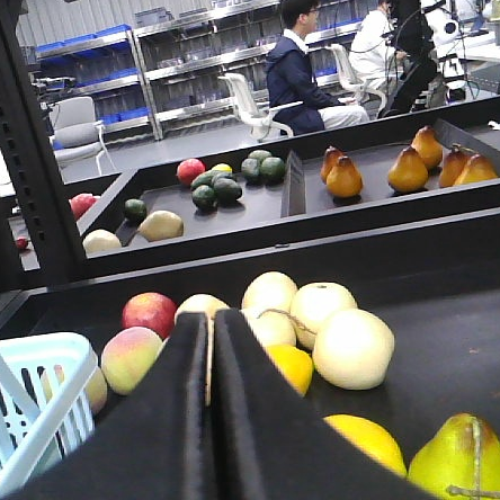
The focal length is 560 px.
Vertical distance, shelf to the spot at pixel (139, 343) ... 5.8 cm
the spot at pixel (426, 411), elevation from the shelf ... 0.0 cm
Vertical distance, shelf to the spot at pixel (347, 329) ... 6.7 cm
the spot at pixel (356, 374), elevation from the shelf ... 3.3 cm
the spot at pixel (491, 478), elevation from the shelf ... 6.3 cm
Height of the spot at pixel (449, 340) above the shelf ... 0.0 cm
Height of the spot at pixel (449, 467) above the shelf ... 6.9 cm
